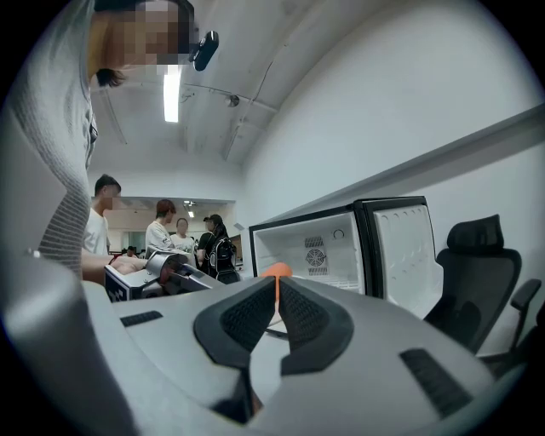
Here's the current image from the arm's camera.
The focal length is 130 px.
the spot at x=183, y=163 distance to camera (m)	2.3
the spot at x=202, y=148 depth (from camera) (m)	2.5
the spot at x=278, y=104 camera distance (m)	1.6
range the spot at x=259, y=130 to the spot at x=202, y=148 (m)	1.4
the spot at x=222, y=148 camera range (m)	2.6
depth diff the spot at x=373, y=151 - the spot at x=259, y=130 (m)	-1.4
